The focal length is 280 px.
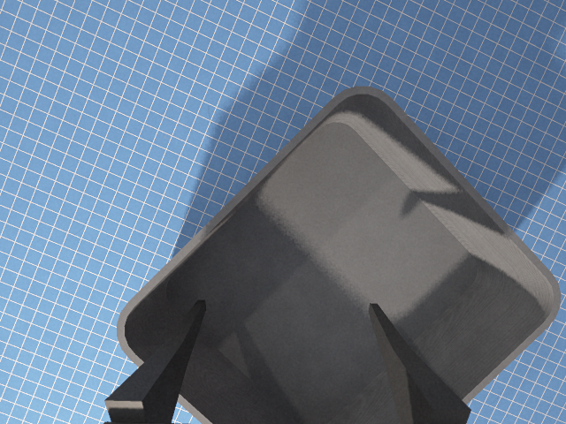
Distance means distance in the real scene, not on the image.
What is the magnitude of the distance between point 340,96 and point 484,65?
0.378ft

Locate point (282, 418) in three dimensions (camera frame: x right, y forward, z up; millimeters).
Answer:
(0, 168, -122)

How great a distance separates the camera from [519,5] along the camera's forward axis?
0.166m

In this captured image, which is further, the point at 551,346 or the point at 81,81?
the point at 551,346

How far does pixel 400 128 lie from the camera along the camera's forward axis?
0.124m

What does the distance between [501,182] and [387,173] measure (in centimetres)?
7.2

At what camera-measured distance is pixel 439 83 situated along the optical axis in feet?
0.549

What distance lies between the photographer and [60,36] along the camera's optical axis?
0.518ft

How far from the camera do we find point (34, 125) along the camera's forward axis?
0.527 feet

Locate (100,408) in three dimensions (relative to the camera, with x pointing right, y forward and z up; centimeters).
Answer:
(-11.2, 17.4, -12.0)

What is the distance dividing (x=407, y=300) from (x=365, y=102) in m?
0.119

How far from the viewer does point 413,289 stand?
17.3 cm

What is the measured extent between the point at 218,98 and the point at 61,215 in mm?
114

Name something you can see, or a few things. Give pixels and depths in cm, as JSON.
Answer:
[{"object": "bin", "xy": [327, 269], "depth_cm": 17.0}]

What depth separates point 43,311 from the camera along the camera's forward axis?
16.8cm

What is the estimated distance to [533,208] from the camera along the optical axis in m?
0.175
